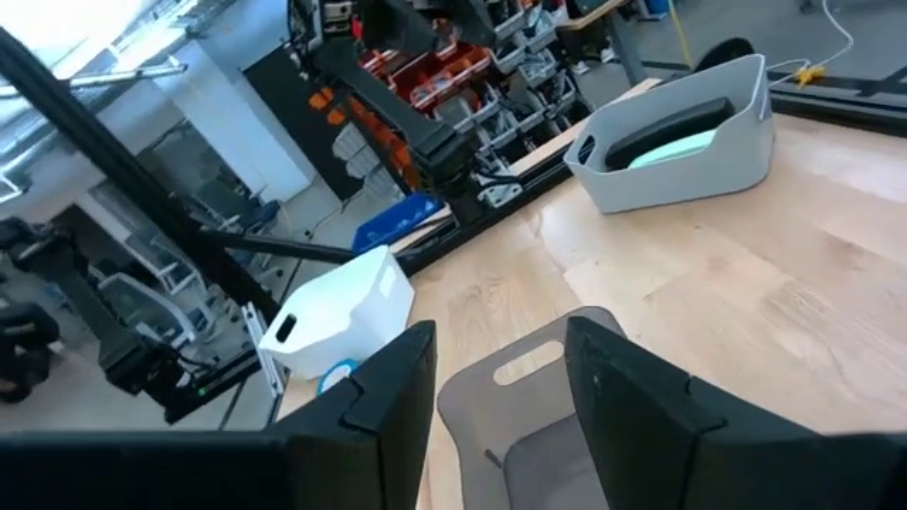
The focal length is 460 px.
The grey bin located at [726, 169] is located 17 inches from the end effector's fingertips.
